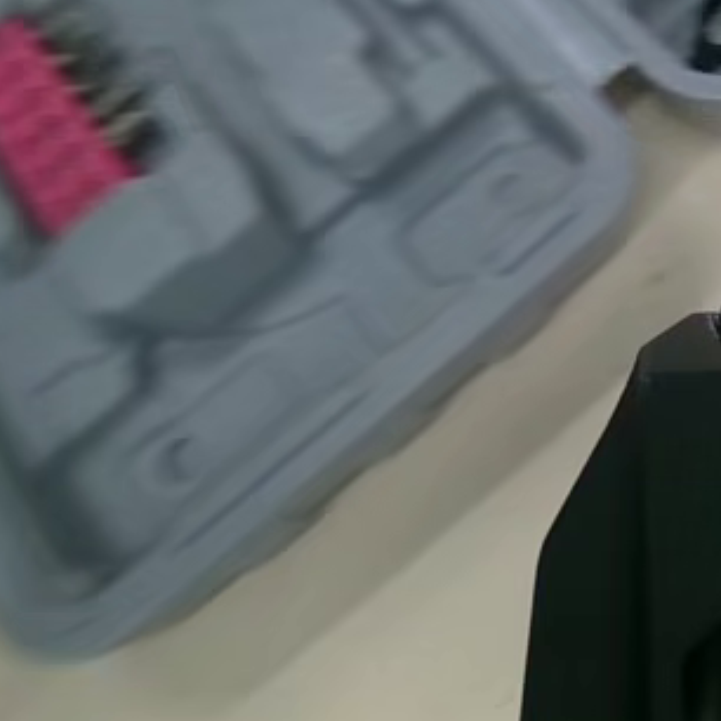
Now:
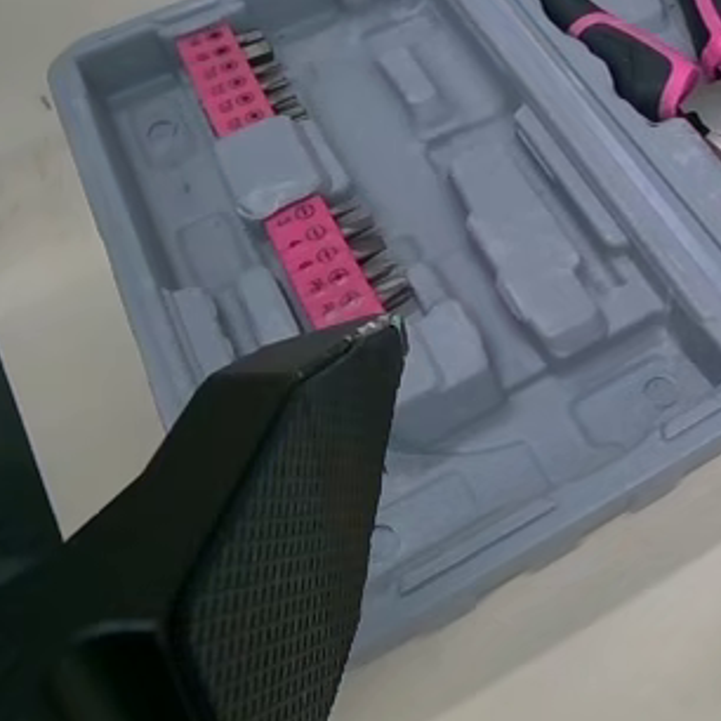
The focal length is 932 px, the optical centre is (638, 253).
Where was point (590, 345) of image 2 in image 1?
[402, 151]
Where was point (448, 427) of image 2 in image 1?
[232, 302]
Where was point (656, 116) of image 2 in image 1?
out of view
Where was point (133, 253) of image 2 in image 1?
out of view
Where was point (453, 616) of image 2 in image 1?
[288, 536]
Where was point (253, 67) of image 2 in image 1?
out of view
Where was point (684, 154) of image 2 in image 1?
out of view
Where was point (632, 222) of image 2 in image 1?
out of view
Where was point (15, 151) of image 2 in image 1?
out of view
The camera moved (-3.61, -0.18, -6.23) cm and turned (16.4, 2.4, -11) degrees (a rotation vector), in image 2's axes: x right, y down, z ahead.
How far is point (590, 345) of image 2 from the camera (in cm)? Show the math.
Same point in image 1: (402, 151)
Lens distortion: small
Corrected for the turn = (402, 151) rotated by (-16.4, -2.4, 11) degrees = (358, 371)
Disparity in x = 358 − 590 = -232 px
Pixels from centre = 358 − 638 = -280 px
Depth = (focal length × move right − pixels from centre × move ahead) ÷ disparity = (932 × (-3.61) − (-280) × (-6.23)) ÷ (-232) = (-3364.52 − 1744.4) ÷ (-232) = -5108.92 ÷ (-232) = 22.0 cm
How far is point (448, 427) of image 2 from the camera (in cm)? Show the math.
Same point in image 1: (232, 302)
Lens distortion: small
Corrected for the turn = (232, 302) rotated by (-16.4, -2.4, 11) degrees = (136, 493)
Disparity in x = 136 − 448 = -312 px
Pixels from centre = 136 − 638 = -502 px
Depth = (focal length × move right − pixels from centre × move ahead) ÷ disparity = (932 × (-3.61) − (-502) × (-6.23)) ÷ (-312) = (-3364.52 − 3127.46) ÷ (-312) = -6491.98 ÷ (-312) = 20.8 cm
